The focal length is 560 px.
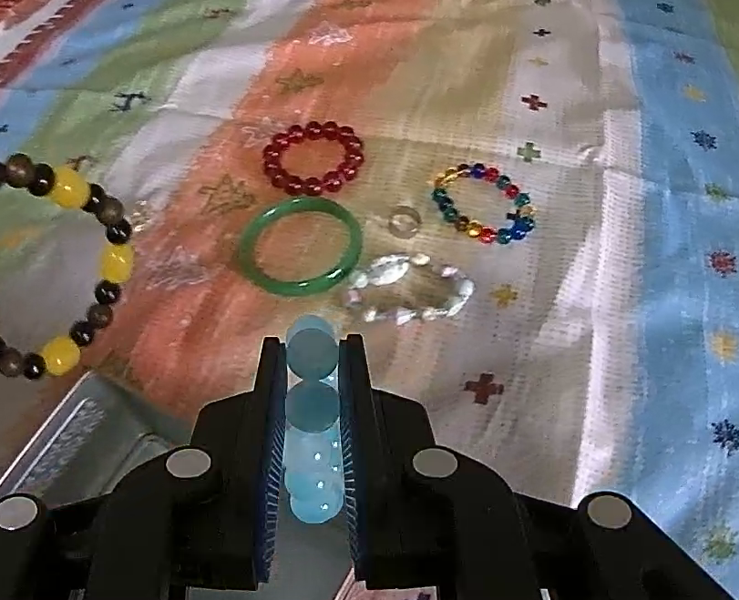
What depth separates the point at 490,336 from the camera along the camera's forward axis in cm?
29.9

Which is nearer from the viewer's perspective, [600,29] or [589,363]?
[589,363]

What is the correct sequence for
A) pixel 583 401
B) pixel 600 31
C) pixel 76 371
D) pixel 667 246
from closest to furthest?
pixel 583 401, pixel 76 371, pixel 667 246, pixel 600 31

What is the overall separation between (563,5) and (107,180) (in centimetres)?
45.2

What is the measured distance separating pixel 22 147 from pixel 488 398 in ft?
1.411

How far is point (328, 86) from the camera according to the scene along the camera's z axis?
0.427 metres

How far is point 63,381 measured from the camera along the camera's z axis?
286 mm

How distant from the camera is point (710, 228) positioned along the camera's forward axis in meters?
0.322

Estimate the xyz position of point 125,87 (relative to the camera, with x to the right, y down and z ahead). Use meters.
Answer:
(-0.221, -0.189, 0.448)

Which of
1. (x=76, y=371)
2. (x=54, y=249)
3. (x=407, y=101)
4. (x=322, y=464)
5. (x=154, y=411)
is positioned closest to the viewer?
(x=322, y=464)

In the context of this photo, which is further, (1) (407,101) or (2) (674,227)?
(1) (407,101)

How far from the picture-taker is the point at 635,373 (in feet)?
0.909

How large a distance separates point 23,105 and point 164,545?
547mm

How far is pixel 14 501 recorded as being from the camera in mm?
65

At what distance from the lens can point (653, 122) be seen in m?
0.373

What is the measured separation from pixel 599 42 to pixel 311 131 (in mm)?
275

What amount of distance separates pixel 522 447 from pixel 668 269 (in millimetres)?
148

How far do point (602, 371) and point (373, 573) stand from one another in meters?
0.241

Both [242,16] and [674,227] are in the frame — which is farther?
[242,16]

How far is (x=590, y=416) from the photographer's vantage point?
10.39 inches

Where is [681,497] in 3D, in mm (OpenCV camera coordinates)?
(155, 102, 236)

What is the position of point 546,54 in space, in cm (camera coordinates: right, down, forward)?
(15.6, -20.4, 43.0)

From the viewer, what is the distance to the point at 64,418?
21.2cm
